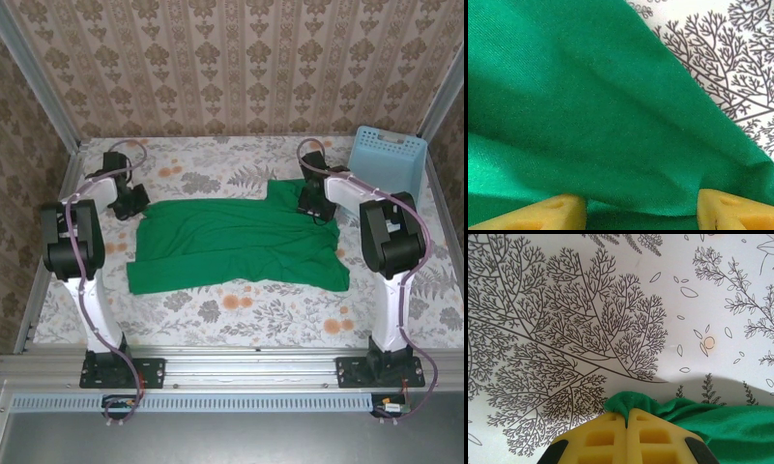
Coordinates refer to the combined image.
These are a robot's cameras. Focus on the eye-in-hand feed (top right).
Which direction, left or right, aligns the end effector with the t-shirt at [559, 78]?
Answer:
Going by the photo, left.
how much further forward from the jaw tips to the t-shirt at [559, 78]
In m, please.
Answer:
Roughly 0.015 meters ahead of the tips.
